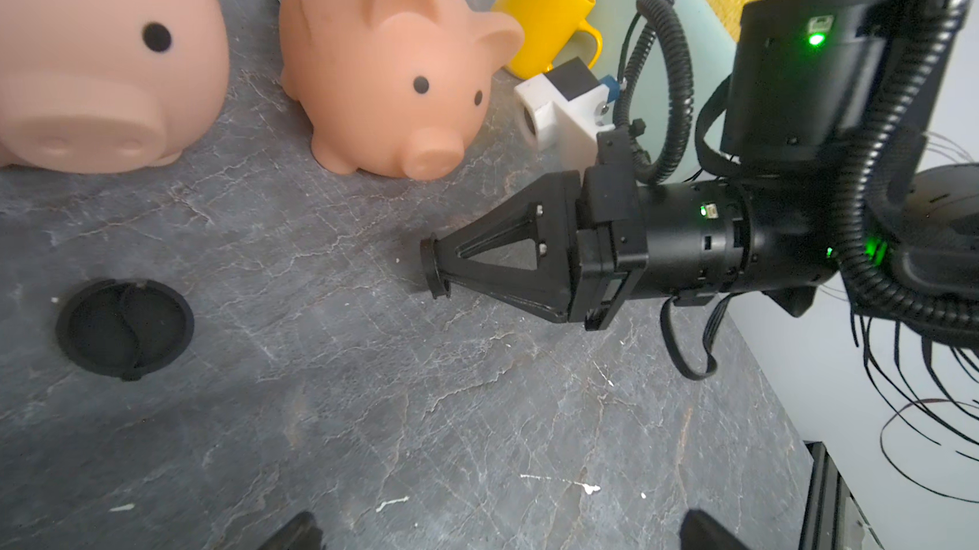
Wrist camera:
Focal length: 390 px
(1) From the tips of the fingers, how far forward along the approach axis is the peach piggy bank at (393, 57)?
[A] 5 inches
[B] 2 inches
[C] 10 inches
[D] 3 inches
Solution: [A]
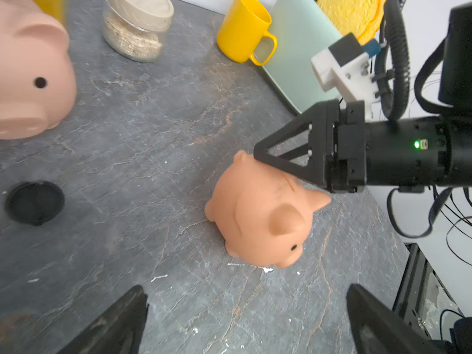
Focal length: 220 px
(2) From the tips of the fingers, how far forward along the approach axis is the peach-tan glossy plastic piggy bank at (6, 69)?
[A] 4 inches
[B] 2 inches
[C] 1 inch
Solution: [A]
